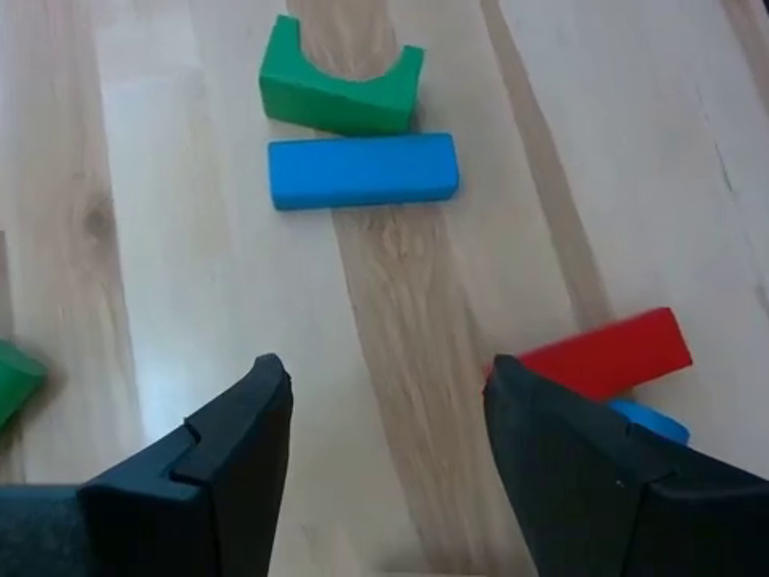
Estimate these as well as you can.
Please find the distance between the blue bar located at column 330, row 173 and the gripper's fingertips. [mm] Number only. 116
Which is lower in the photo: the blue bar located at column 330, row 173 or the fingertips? the fingertips
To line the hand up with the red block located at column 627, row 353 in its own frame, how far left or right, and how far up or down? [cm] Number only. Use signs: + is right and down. [10.0, 3.3]
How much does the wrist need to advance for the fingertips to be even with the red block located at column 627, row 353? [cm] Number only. 8.1
